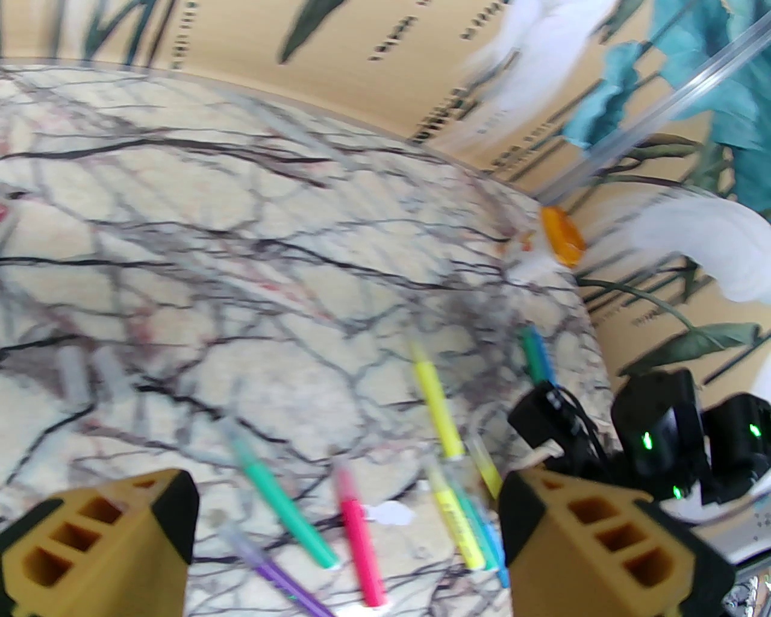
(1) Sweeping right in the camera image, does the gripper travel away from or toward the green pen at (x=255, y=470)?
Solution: away from
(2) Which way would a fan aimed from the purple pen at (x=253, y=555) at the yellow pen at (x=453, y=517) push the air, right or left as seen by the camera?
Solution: right
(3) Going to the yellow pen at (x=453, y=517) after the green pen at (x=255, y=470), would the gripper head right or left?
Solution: right
